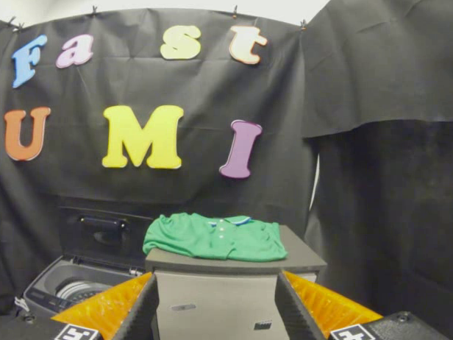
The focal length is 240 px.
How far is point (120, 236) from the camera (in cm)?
71.3
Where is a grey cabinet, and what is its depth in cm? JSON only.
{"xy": [214, 335], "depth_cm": 49.9}
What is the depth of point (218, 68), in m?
0.962
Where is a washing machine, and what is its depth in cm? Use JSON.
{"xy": [68, 285], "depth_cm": 62.7}
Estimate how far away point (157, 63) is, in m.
0.924
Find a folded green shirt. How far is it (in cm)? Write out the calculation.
Position in the image: (216, 238)
Opposite edges: (146, 232), (281, 241)
Size in the image = sqrt((281 - 146)^2 + (241 - 232)^2) = 135 px
Actual size ≈ 32.5 cm
Distance = focal length * actual size / size in the image = 240 * 32.5 / 135 = 57.8 cm
